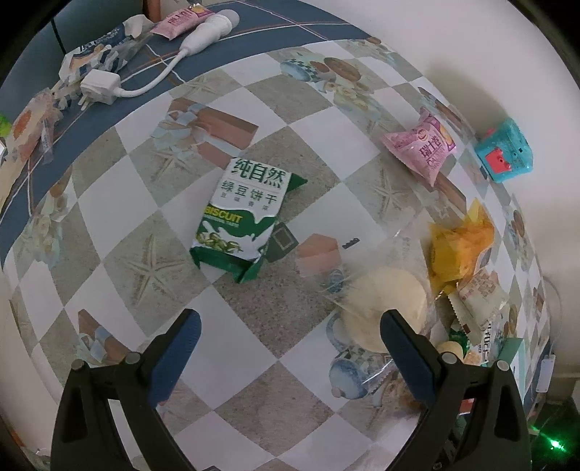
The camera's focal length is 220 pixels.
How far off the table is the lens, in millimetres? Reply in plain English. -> The camera is at 145 millimeters.
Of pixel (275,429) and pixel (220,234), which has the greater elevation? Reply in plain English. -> Pixel (220,234) is higher.
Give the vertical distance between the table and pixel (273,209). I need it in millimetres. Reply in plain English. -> Its height is 25 millimeters.
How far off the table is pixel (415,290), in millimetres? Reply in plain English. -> Its height is 39 millimeters.
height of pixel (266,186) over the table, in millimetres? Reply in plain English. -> It's 24 millimeters up.
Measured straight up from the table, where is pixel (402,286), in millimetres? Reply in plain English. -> It's 38 millimeters up.
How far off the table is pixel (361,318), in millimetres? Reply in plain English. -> It's 24 millimeters up.
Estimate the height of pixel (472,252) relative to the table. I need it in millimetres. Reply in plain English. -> It's 42 millimeters up.
